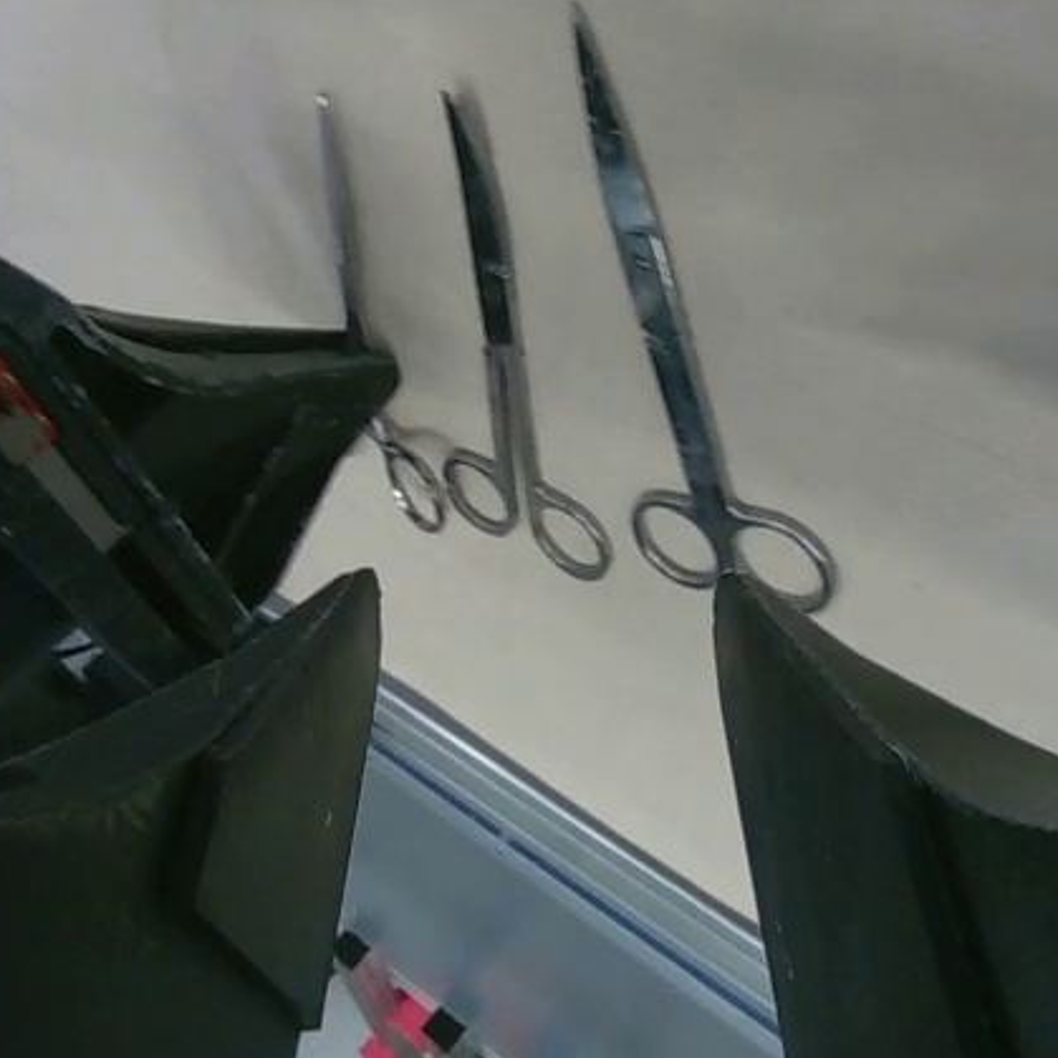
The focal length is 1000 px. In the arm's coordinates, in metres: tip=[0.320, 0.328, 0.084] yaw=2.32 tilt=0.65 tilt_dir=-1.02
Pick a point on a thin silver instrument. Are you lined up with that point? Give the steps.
Thin silver instrument: pixel (705, 506)
Spot straight below the gripper: (764, 366)
Error right in the picture ≈ -0.009 m
Error up in the picture ≈ -0.045 m
Picture right, in the arm's axes = (cos(yaw), sin(yaw)) = (cos(2.32), sin(2.32)) = (-0.681, 0.732)
Picture up, in the arm's axes = (-sin(yaw), cos(yaw)) = (-0.732, -0.681)
Move = error right × picture right + error up × picture up = -0.009 × (-0.681, 0.732) + (-0.045) × (-0.732, -0.681) = (0.039, 0.024) m
Goal = tip + move = (0.320, 0.328) + (0.039, 0.024) = (0.359, 0.352) m
Length of the move = √(0.039² + 0.024²) = 0.046 m
Lined up (within 0.02 m)? 0.046 ≥ 0.02, so no
